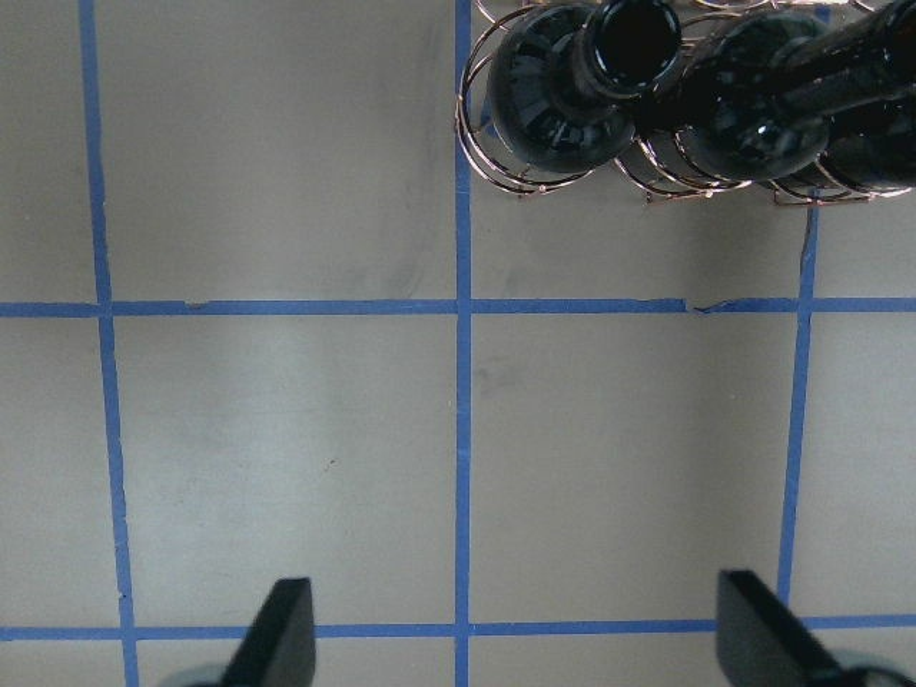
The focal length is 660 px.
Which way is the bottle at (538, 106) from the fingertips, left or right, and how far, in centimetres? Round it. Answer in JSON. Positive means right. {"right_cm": 2}
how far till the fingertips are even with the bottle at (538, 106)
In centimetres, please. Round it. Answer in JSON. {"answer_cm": 13}
